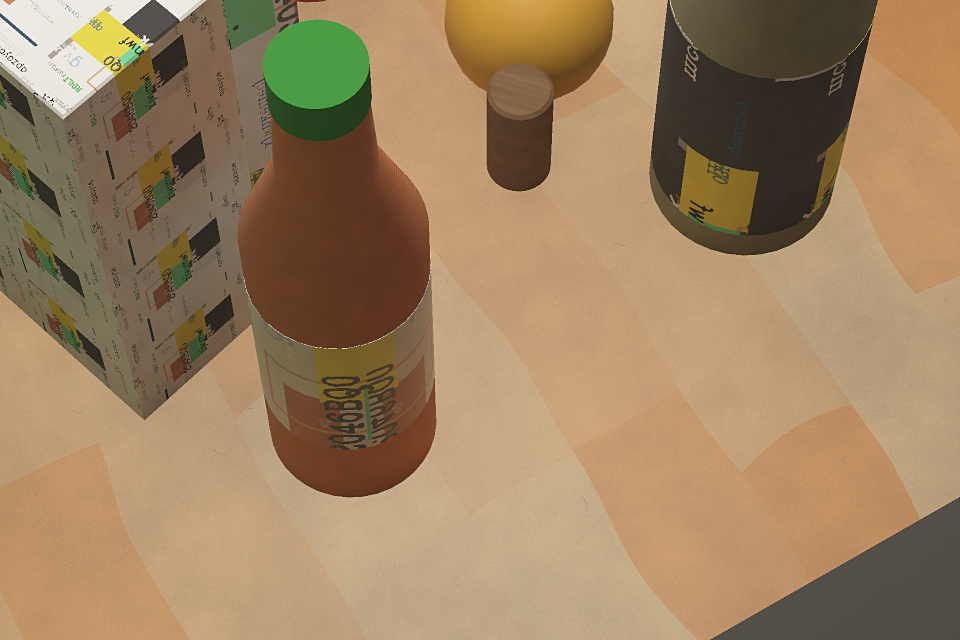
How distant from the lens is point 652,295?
94.5 centimetres

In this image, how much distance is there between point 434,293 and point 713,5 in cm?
17.4

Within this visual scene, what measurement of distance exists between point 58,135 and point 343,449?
0.559 ft

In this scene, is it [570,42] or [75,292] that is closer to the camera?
[75,292]

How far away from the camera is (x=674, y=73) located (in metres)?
0.882

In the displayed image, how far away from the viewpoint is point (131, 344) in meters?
0.873

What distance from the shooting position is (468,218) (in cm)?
96.1

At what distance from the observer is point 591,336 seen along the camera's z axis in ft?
3.075

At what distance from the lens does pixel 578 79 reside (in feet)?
3.138

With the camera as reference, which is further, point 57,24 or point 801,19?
point 801,19

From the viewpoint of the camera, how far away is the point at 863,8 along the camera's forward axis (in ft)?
2.739

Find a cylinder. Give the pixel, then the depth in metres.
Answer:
[519, 126], 0.924 metres

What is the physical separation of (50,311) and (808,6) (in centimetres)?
29.0

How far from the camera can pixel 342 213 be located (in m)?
0.759

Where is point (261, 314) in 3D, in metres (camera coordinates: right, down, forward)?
(-0.069, -0.002, 0.809)

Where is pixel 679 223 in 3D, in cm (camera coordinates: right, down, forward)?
(7.4, -3.6, 95.3)

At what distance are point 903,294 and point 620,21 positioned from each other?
15.8 cm

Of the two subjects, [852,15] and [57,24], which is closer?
[57,24]
